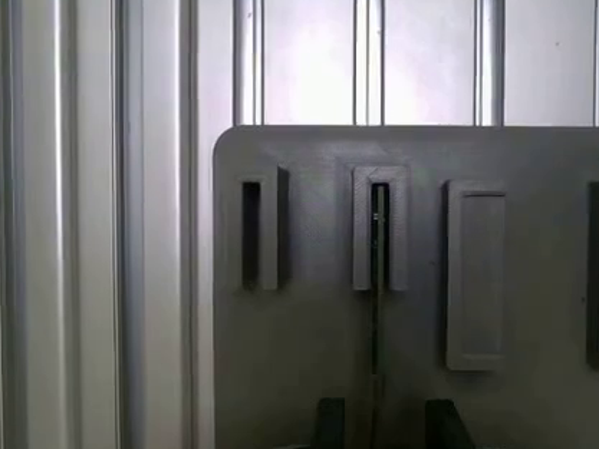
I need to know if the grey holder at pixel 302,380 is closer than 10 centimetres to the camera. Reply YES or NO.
NO

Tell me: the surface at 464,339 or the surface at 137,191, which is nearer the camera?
the surface at 464,339

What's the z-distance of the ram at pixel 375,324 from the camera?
17.6 centimetres

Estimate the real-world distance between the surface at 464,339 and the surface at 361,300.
3.4 centimetres

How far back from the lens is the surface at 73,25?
19.5 centimetres

